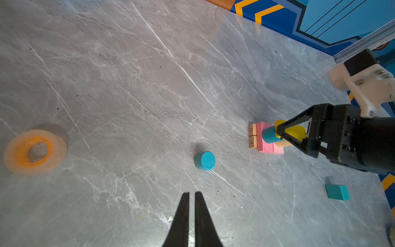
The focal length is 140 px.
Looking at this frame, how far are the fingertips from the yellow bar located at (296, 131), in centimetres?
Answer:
approximately 23.6 centimeters
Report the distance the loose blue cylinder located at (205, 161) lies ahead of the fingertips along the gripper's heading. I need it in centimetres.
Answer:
approximately 11.8 centimeters
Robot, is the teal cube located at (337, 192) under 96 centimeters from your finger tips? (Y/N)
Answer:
Y
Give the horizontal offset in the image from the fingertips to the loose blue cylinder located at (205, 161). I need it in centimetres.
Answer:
2.4 centimeters right
